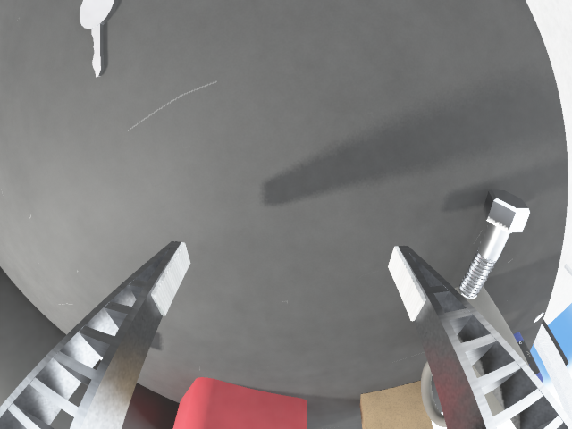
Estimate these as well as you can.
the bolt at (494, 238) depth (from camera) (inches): 4
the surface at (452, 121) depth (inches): 3
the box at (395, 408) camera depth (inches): 8
